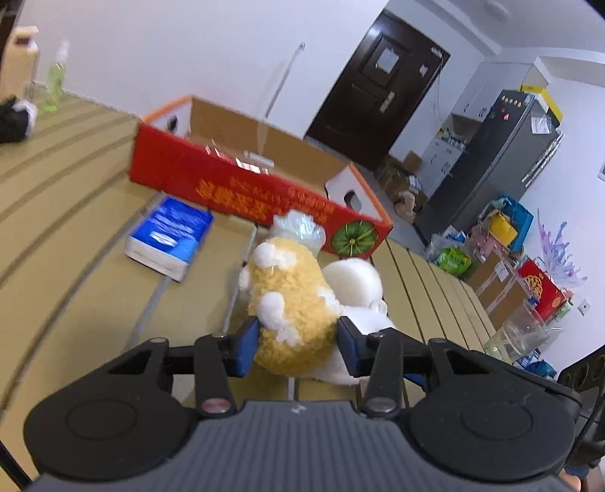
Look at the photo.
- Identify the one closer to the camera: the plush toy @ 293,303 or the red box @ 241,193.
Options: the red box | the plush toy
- the plush toy
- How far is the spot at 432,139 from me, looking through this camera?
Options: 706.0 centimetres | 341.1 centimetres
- 341.1 centimetres
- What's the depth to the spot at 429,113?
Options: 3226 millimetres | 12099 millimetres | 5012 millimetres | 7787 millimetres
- 3226 millimetres
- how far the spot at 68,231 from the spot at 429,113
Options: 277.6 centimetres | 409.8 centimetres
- 409.8 centimetres
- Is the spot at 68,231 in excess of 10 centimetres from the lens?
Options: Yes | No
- Yes
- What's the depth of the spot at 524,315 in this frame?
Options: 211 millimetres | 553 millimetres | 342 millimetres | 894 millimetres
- 342 millimetres
